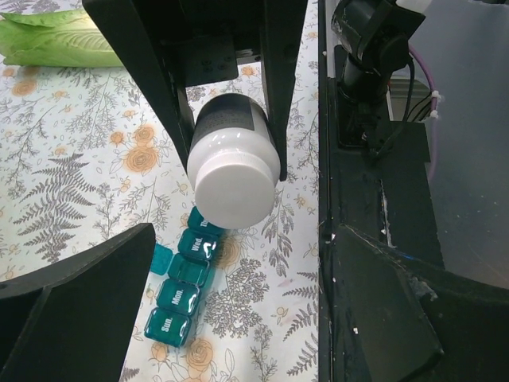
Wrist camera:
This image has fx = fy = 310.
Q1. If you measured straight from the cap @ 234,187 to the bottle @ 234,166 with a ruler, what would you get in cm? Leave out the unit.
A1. 1.1

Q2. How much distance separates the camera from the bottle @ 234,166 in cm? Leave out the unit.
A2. 13.9

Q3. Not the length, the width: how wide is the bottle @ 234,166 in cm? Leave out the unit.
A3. 4.8

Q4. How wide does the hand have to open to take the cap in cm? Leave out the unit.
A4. 3.7

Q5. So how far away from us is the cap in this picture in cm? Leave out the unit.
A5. 14.5

